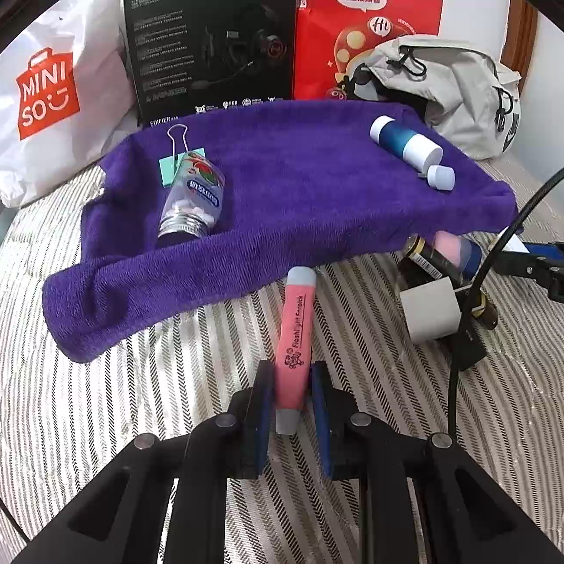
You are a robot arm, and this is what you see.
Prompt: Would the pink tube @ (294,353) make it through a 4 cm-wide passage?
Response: yes

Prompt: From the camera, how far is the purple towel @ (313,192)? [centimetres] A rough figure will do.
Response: Estimated at 19 cm.

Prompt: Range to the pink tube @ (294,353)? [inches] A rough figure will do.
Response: Roughly 5 in from the viewpoint.

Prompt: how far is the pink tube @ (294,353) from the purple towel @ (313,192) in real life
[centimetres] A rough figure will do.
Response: Roughly 13 cm.

